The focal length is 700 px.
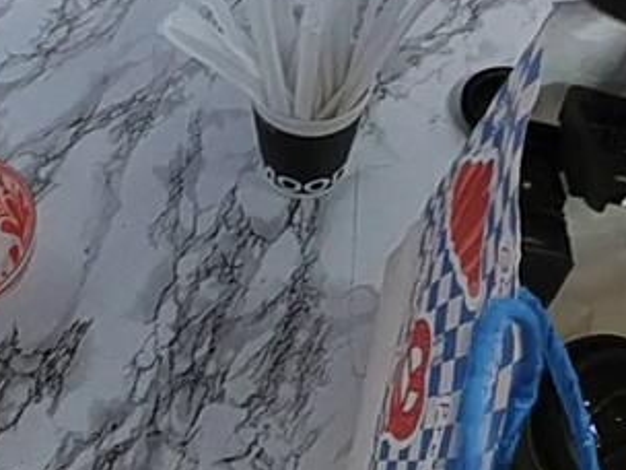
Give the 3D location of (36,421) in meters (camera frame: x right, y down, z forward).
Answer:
(-0.190, 0.126, 0.439)

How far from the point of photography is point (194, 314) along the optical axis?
486mm

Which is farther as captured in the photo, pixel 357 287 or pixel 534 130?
pixel 357 287

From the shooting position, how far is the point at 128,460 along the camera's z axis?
0.432 m

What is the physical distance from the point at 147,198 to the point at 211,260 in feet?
0.242

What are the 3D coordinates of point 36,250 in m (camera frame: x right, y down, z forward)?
(-0.210, 0.015, 0.501)

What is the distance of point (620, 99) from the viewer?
21.4 centimetres

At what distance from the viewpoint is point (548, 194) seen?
211 mm

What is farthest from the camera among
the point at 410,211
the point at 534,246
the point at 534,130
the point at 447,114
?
the point at 447,114

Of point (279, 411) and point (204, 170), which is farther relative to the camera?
point (204, 170)

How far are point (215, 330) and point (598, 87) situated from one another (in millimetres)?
331

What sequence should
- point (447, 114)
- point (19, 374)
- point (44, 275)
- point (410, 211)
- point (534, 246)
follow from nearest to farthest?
1. point (534, 246)
2. point (19, 374)
3. point (44, 275)
4. point (410, 211)
5. point (447, 114)

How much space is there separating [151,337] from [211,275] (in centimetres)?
6.3

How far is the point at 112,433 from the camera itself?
43.9 centimetres

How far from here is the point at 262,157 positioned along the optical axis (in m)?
0.519

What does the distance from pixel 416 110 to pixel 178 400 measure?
0.314 meters

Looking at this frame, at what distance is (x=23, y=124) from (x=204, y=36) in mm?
274

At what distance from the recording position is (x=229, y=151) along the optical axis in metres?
0.556

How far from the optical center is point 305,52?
433 millimetres

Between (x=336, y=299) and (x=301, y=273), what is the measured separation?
1.27 inches

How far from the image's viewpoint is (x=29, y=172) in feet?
1.759

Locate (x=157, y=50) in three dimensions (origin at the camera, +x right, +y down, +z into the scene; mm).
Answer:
(-144, -163, 608)

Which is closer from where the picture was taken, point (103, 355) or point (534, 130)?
point (534, 130)
